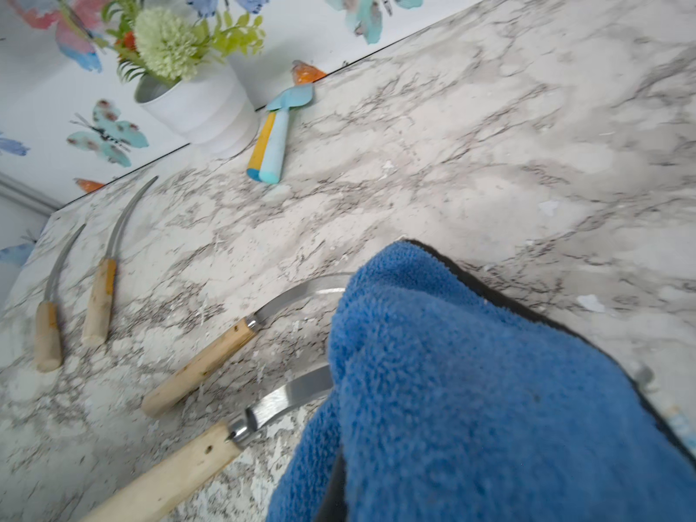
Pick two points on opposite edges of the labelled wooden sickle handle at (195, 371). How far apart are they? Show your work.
Real span ≈ 12.4 cm
Endpoints: (145, 413), (249, 328)
Span in the image = √((249 - 145)² + (413 - 328)²) = 134 px
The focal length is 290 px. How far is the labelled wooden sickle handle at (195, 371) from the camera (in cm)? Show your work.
Distance = focal length × real span / span in the image = 290 × 12.4 / 134 = 26.8 cm
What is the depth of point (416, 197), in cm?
29.3
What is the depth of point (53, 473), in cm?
32.0
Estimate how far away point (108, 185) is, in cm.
62.8
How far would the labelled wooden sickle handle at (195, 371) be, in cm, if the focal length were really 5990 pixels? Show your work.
Distance = focal length × real span / span in the image = 5990 × 12.4 / 134 = 554.3 cm
